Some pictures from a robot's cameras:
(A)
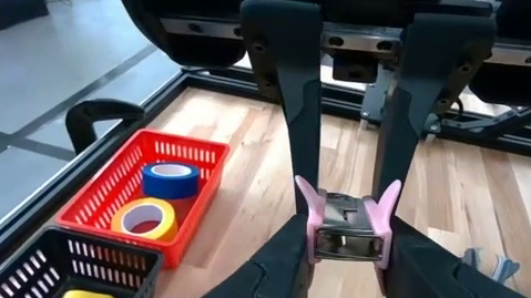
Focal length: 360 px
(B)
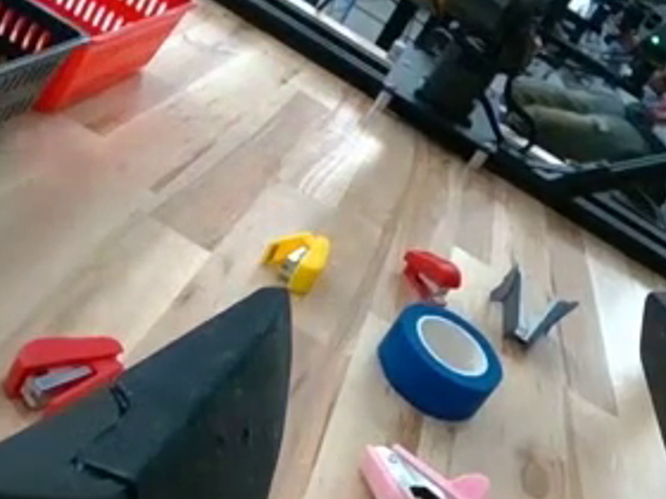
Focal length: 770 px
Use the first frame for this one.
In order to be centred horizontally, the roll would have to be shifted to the right.
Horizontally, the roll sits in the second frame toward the right.
